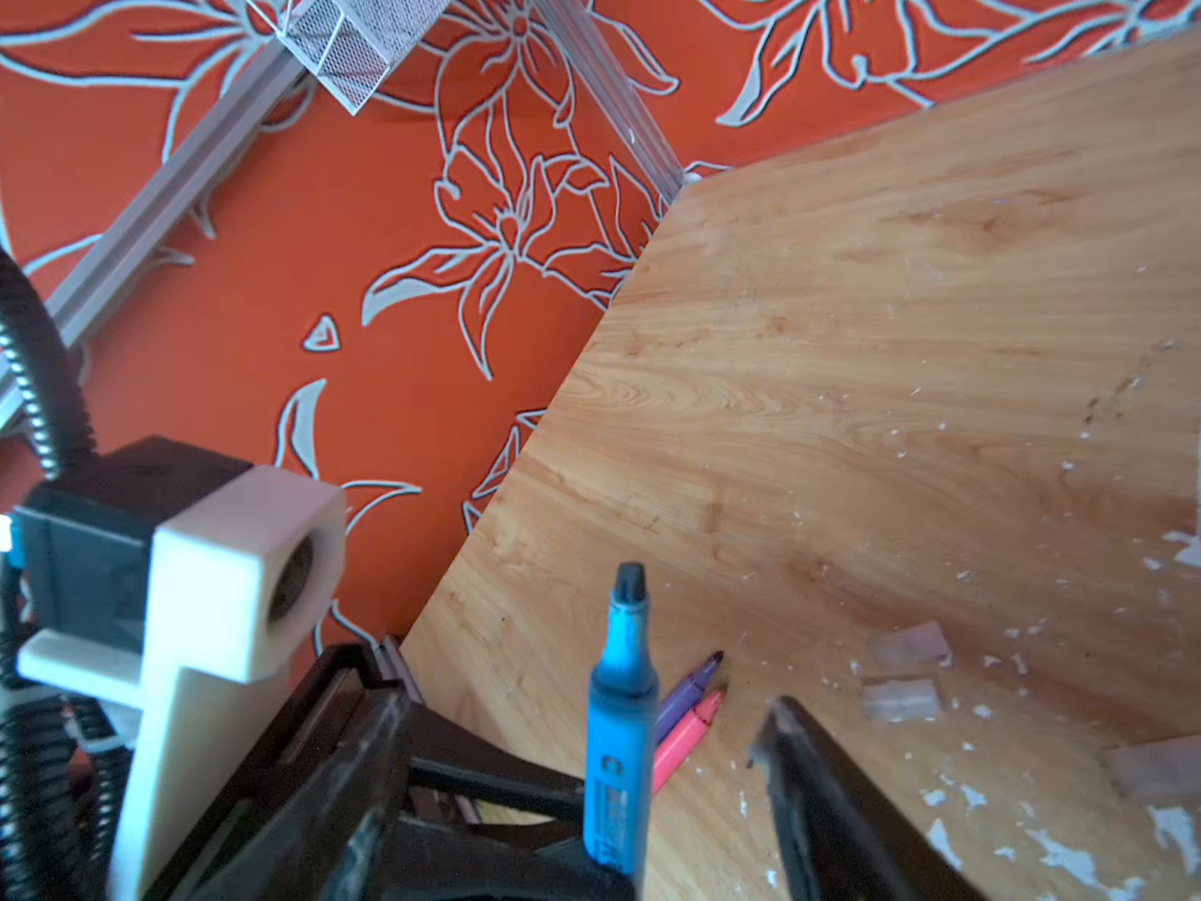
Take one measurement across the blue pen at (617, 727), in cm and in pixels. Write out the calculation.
True span ≈ 1.3 cm
Edges: (587, 725), (652, 730)
Span in pixels = sqrt((652 - 587)^2 + (730 - 725)^2) = 65 px
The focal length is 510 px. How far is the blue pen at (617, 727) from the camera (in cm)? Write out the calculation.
Distance from the camera = focal length * true span / span in pixels = 510 * 1.3 / 65 = 10.2 cm
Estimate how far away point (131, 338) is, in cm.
46.7
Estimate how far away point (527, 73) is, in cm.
64.3
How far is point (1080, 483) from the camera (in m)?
0.260
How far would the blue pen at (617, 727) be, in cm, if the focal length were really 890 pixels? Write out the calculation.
Distance from the camera = focal length * true span / span in pixels = 890 * 1.3 / 65 = 17.8 cm
